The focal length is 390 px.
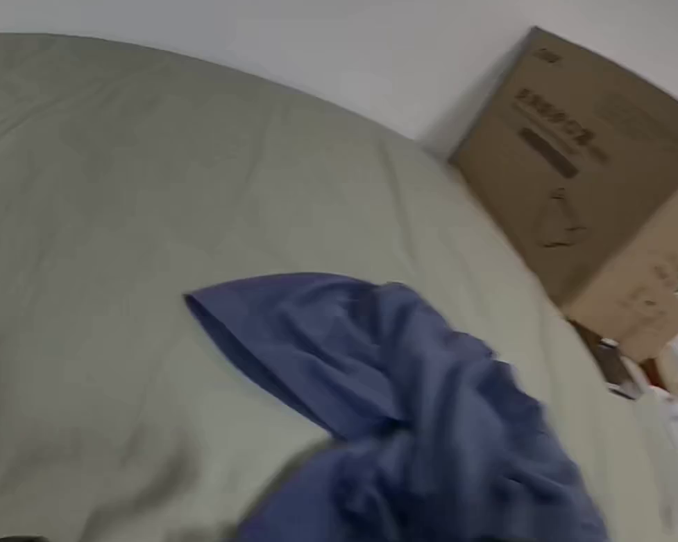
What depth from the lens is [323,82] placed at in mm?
939

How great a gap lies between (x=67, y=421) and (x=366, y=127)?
0.82 metres

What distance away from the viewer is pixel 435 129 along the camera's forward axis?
108.2 cm

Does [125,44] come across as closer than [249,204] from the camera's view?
No

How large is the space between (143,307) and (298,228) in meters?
0.19

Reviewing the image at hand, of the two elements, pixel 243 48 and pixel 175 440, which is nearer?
pixel 175 440

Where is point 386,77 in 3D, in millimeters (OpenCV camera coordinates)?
(138, -498, 958)

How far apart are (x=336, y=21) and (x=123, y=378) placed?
0.93 m

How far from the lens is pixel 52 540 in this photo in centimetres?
10.5

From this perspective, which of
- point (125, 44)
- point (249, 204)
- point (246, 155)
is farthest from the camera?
point (125, 44)

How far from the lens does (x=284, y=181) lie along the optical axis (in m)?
0.45

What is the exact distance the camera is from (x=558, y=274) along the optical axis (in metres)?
0.72

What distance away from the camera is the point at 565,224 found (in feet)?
2.43

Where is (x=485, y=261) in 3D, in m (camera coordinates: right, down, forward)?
(0.234, -0.022, 0.616)

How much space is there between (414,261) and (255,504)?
13.66 inches

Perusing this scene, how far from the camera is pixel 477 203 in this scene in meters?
0.90

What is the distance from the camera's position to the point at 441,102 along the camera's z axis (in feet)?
3.37

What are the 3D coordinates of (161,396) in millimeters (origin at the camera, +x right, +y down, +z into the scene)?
(-94, 65, 187)

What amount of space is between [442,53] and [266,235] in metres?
0.86

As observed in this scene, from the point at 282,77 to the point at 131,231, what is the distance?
0.78 m

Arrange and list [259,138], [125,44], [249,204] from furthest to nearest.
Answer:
[125,44] → [259,138] → [249,204]

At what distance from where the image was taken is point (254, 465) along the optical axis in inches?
7.31
